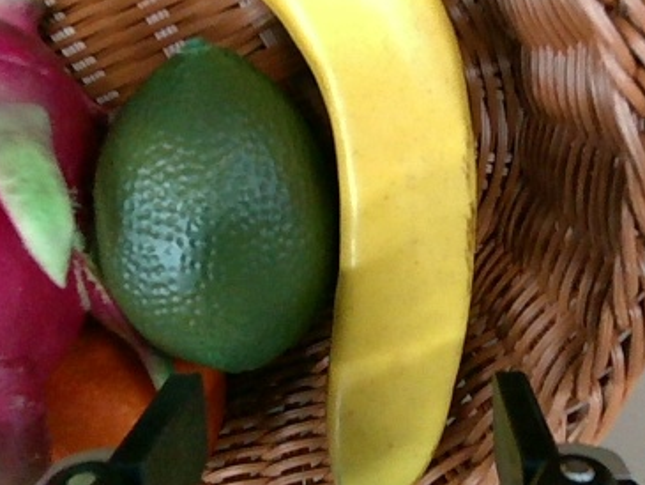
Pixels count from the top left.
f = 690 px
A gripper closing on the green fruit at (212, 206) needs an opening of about 2.8 inches.
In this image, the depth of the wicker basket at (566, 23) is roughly 5.9 inches.
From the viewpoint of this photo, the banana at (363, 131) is 6.3 inches away.
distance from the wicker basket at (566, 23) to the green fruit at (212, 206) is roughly 3.5 inches
